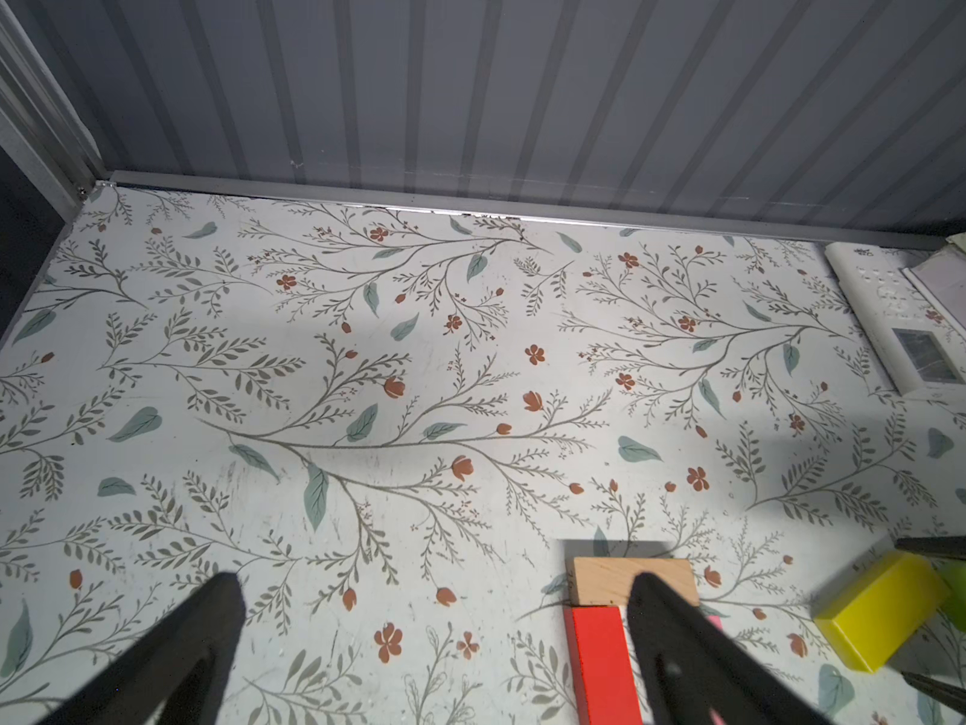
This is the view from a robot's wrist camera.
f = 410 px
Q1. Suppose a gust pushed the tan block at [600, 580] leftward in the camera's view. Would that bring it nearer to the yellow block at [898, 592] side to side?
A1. No

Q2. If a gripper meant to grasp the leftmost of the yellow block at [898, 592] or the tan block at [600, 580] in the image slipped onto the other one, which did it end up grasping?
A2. The yellow block

